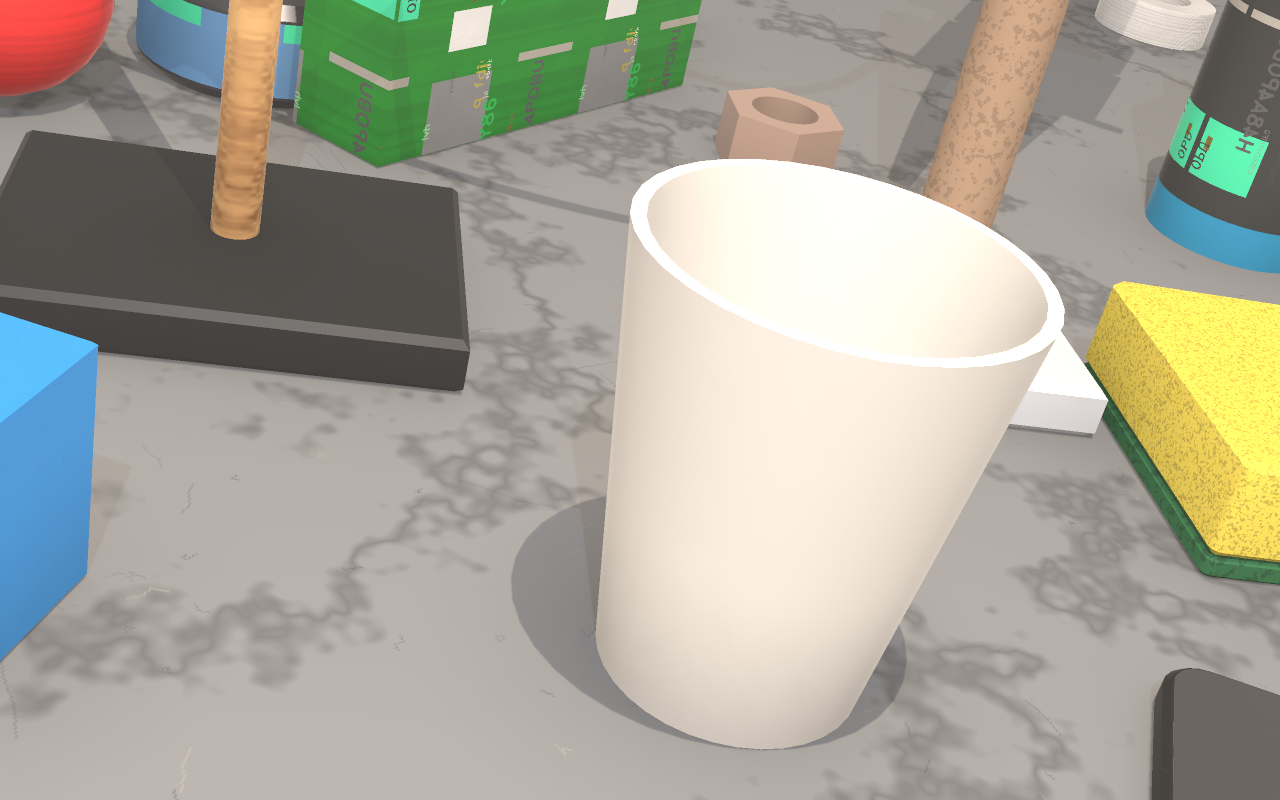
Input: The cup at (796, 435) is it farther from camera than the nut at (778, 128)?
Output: No.
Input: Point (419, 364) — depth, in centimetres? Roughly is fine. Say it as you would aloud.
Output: Forty-one centimetres.
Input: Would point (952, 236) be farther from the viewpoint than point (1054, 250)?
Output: No.
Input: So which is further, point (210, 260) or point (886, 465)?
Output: Point (210, 260).
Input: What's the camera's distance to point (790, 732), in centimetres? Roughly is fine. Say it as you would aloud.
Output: Thirty-two centimetres.
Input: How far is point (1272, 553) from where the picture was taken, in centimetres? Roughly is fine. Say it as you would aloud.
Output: Forty-one centimetres.
